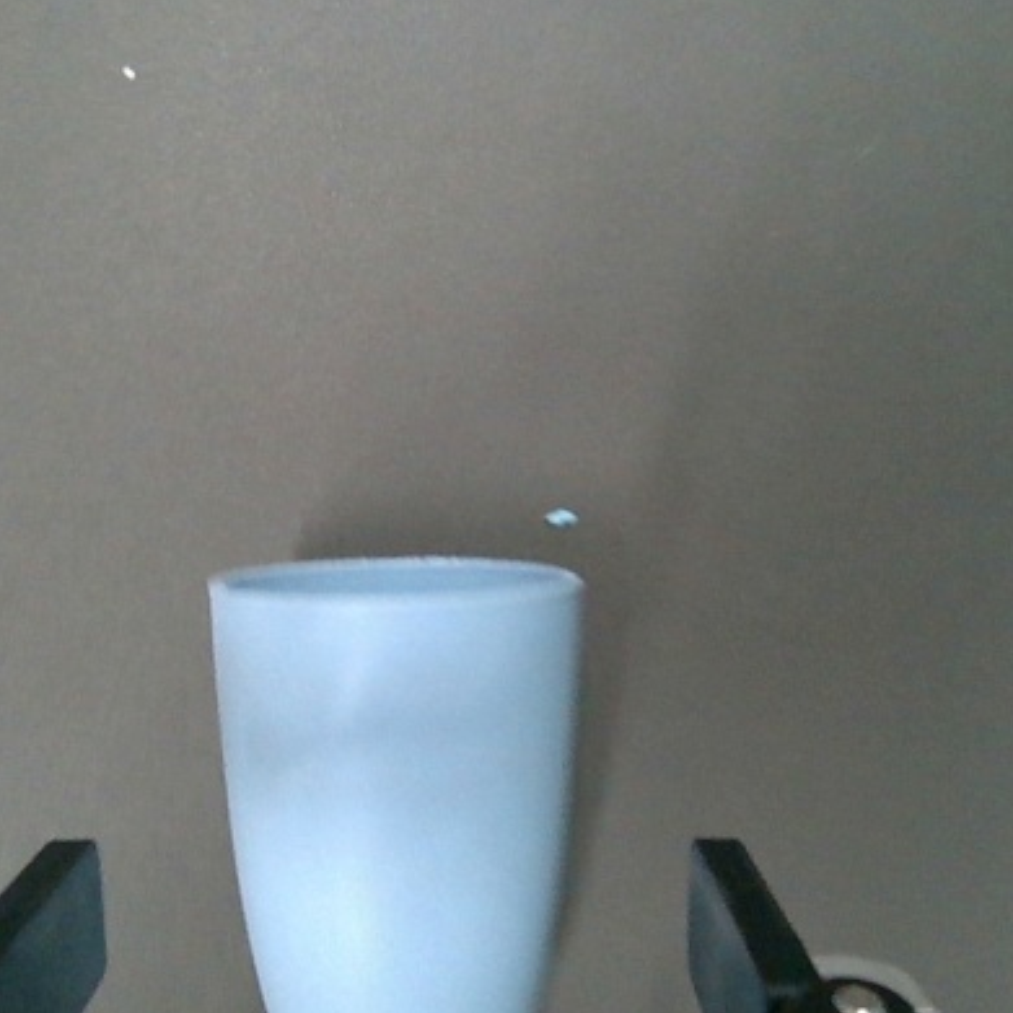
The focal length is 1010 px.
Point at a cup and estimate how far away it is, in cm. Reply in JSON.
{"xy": [397, 693], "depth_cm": 20.8}
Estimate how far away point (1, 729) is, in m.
0.253
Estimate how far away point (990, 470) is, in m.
0.281
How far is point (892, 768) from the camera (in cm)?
27.3
